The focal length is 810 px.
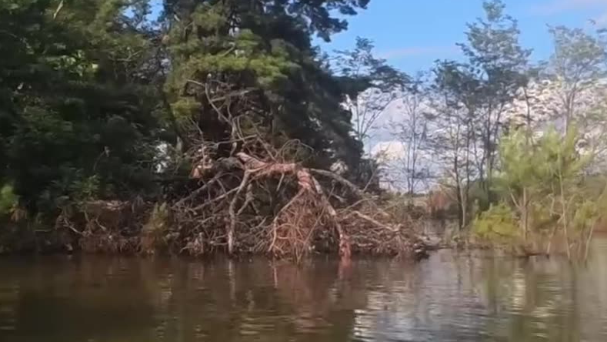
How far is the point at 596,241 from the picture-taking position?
2876 cm

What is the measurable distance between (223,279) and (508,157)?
441 inches

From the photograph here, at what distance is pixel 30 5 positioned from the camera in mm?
20703

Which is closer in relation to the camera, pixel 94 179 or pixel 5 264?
pixel 5 264

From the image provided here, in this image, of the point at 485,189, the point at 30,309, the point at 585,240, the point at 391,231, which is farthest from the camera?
the point at 485,189

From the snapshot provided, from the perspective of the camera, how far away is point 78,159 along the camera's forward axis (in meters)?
20.6

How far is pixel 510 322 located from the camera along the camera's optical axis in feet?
35.1

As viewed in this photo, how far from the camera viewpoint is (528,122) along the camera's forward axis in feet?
128

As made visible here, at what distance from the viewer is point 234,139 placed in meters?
22.5

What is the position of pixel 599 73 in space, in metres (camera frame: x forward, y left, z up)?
(39.11, -13.88, 4.59)

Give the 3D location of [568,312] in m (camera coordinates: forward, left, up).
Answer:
(11.61, -3.69, -1.97)

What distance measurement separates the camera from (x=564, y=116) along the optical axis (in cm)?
3929

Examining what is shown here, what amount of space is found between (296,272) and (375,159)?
13.9 metres

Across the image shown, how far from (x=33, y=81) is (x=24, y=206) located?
3286 millimetres

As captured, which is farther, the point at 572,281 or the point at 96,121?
the point at 96,121

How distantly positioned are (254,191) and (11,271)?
7458 mm

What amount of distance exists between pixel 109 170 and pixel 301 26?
8.65 meters

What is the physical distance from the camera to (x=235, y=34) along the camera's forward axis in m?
24.5

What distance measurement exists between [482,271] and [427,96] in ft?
75.5

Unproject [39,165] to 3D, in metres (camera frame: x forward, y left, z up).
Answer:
(20.12, 6.72, 0.15)

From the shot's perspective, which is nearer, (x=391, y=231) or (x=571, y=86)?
(x=391, y=231)

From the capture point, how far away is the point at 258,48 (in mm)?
24011

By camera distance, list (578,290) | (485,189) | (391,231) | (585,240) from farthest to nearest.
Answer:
(485,189)
(585,240)
(391,231)
(578,290)
